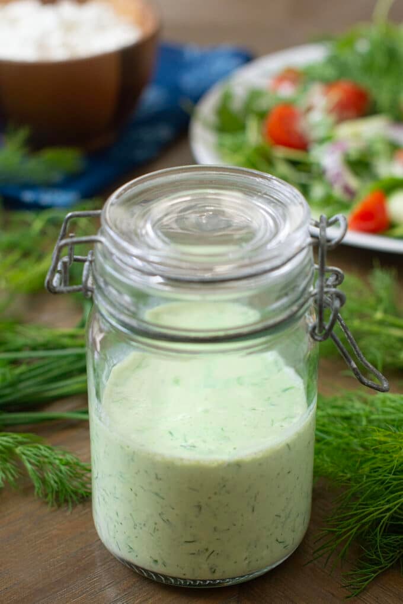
The maximum extent of the glass lid is roughly 0.069 m.
A gripper closing on the sliced red onion located at (338,169) needs an opening of about 0.015 m.
For the glass jar, the width is 0.076 m.
The range from the camera to the glass lid is 0.429 m.
The estimate for the length of the glass jar is 0.143 m.
